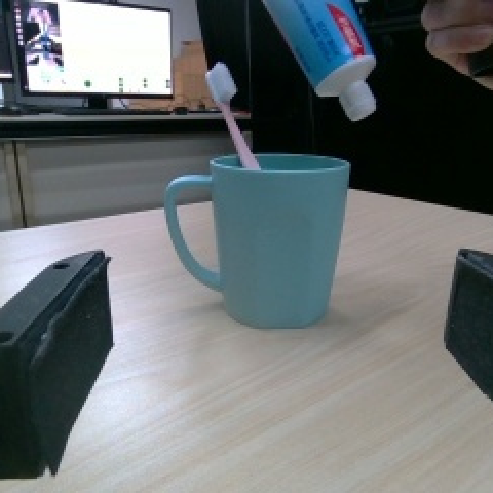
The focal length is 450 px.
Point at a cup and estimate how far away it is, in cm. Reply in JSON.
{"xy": [280, 200], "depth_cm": 24.8}
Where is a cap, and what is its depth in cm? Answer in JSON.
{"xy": [356, 97], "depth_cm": 26.1}
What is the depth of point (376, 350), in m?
0.26
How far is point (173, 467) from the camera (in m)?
0.18
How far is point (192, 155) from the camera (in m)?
1.79
